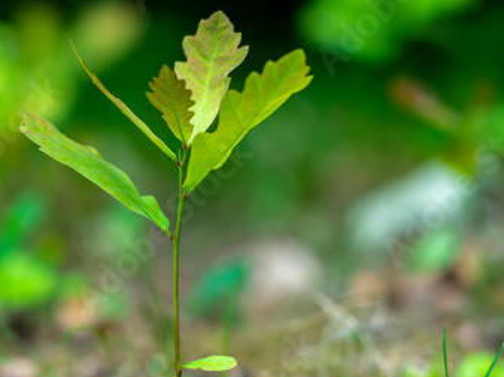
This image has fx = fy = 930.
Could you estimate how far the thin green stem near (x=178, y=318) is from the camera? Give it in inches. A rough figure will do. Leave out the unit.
13
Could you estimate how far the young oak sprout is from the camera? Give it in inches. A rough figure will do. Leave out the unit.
13
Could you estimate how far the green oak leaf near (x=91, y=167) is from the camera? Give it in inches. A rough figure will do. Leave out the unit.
13
